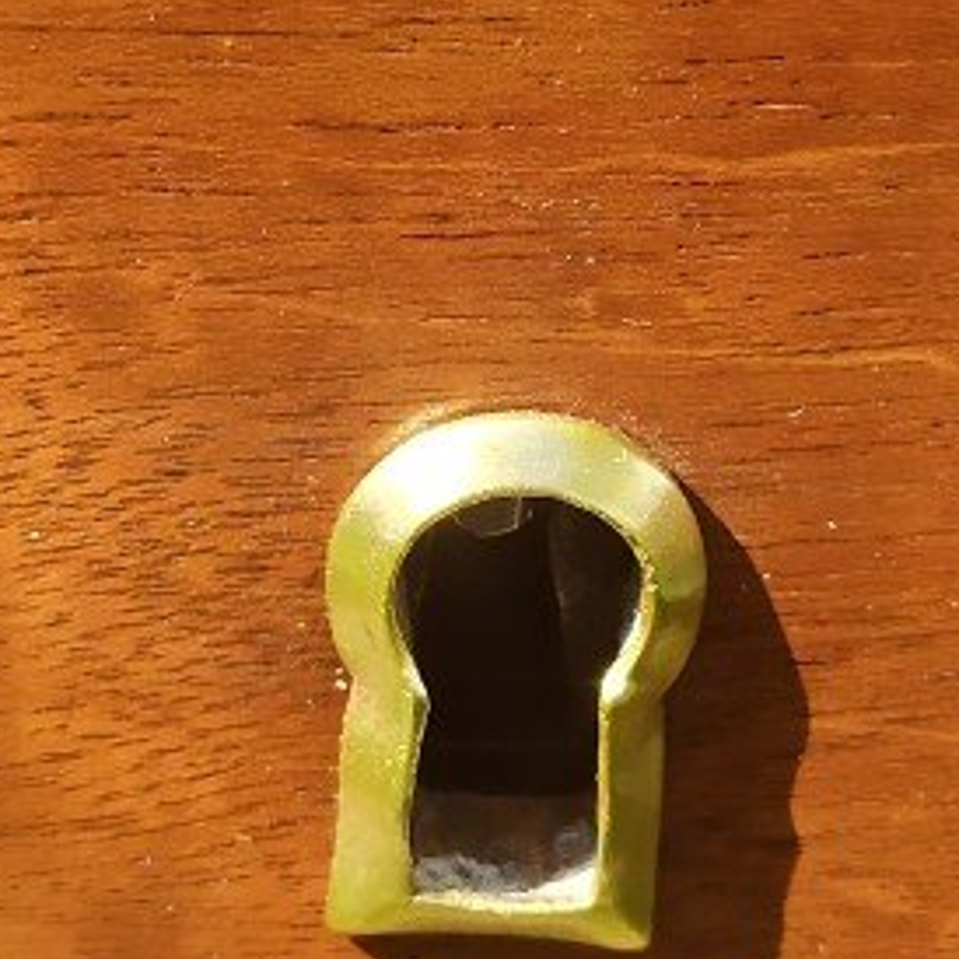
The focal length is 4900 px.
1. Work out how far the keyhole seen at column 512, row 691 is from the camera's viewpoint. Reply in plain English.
The camera is separated from the keyhole seen at column 512, row 691 by 21.8cm.
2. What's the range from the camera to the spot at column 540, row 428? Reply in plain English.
The spot at column 540, row 428 is at a depth of 18.7cm.
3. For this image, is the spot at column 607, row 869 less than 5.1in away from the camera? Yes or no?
no
